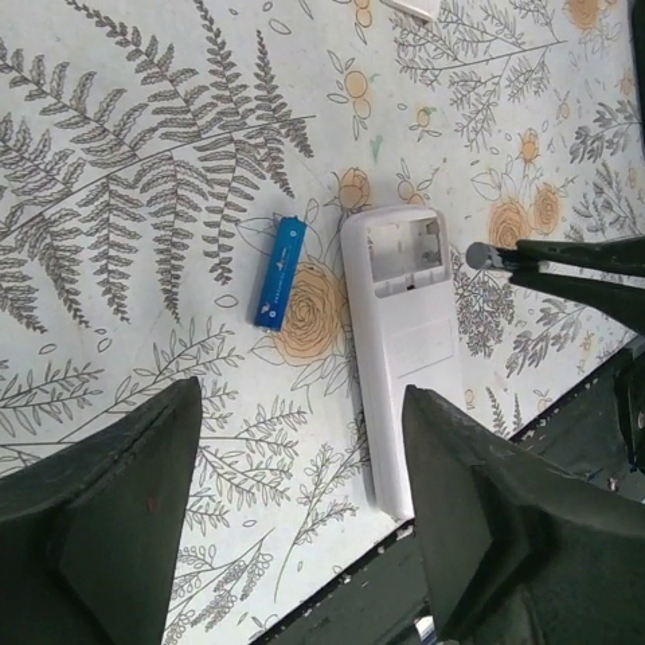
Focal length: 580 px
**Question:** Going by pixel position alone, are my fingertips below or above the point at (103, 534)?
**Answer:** above

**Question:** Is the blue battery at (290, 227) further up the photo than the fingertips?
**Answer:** yes

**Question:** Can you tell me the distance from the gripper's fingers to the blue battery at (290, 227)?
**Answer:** 8.5 centimetres

